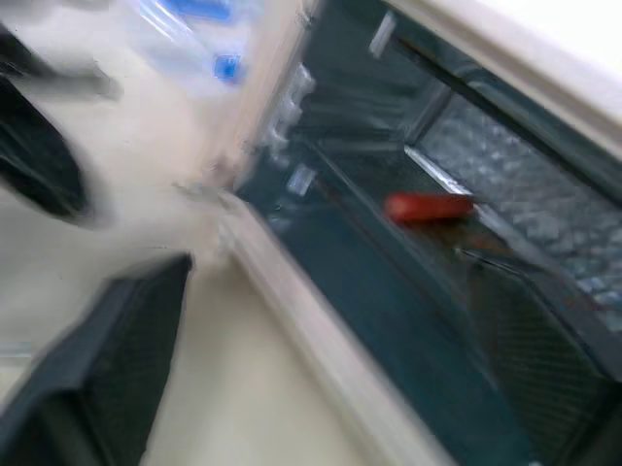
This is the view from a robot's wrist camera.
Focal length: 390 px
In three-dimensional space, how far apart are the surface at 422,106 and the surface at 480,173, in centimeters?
approx. 7.8 centimeters

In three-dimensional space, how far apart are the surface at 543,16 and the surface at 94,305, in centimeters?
approx. 15.1 centimeters

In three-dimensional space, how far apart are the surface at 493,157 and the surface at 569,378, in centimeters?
approx. 30.2 centimeters

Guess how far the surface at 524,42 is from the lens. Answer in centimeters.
approx. 12.5 centimeters

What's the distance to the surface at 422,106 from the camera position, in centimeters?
approx. 33.5 centimeters

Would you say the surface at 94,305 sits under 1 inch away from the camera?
no

